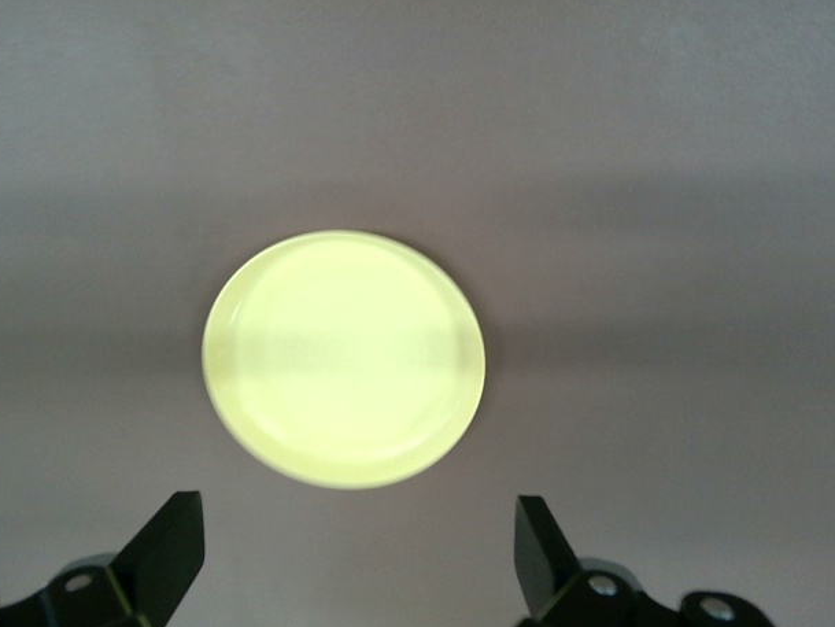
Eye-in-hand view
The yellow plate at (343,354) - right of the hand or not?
no
